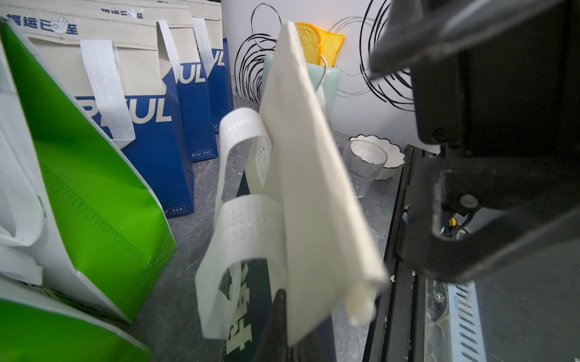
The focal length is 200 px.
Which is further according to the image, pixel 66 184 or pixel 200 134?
pixel 200 134

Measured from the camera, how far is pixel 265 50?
0.705 meters

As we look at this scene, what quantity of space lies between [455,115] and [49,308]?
0.237 m

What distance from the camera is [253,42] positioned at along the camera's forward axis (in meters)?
0.711

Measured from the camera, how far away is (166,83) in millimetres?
251

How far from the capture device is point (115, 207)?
200mm

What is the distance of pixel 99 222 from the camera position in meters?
0.186

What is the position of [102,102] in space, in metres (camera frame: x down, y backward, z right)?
(-0.078, -0.209, -0.192)

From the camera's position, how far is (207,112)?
401mm

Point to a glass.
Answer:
[364, 162]

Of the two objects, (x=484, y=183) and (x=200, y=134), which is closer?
(x=484, y=183)

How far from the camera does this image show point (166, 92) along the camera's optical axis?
243mm

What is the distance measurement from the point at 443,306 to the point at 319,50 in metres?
0.559

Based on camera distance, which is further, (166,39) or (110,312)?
(166,39)

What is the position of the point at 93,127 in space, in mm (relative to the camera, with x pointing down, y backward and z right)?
(-38, -150, -144)

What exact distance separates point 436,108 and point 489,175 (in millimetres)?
37

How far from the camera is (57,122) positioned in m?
0.139

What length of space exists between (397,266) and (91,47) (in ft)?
1.523
